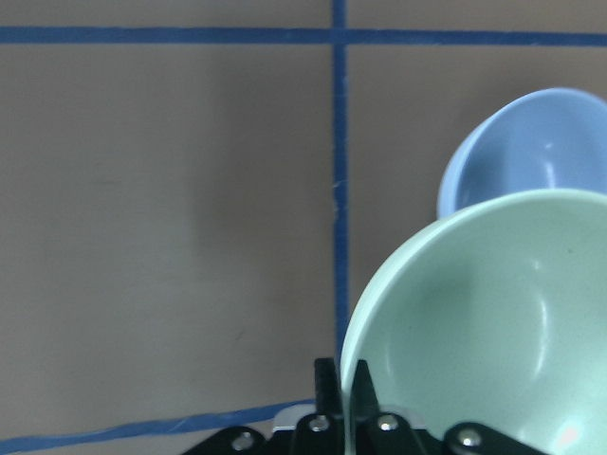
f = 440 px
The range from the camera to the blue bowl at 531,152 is 0.299 meters.
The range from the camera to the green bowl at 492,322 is 0.192 meters.
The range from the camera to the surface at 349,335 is 0.161 meters.
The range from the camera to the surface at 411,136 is 0.298 meters.
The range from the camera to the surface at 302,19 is 0.279 meters.
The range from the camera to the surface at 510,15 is 0.306 meters.
